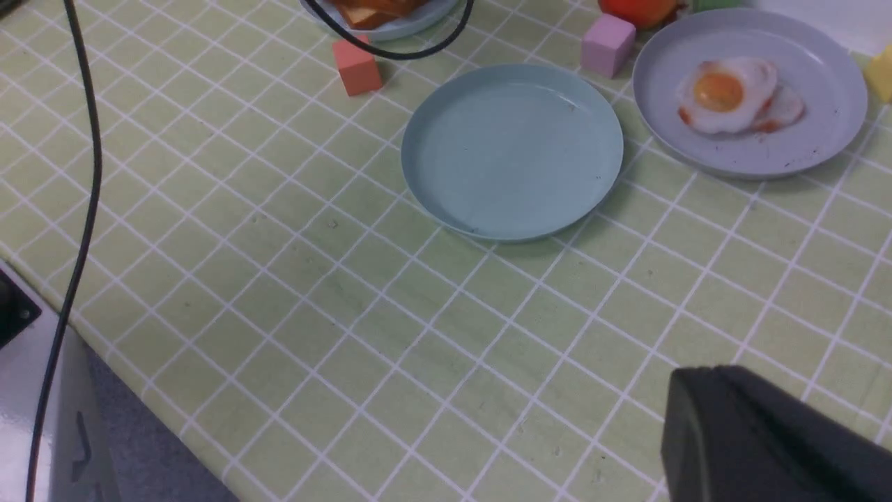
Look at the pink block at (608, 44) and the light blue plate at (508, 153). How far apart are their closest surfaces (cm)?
2.5

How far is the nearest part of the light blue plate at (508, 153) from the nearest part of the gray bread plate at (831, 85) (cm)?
2.9

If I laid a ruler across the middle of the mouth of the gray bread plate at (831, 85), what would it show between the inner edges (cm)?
17.0

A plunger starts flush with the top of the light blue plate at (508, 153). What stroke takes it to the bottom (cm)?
1.4

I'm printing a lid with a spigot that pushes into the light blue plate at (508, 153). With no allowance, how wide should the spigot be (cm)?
16.9

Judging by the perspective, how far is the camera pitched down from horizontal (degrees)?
59

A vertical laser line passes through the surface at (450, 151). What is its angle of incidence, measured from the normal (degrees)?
1

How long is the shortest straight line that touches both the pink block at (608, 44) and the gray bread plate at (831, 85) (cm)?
0.9

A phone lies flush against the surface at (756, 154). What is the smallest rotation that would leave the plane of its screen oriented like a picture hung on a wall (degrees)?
89

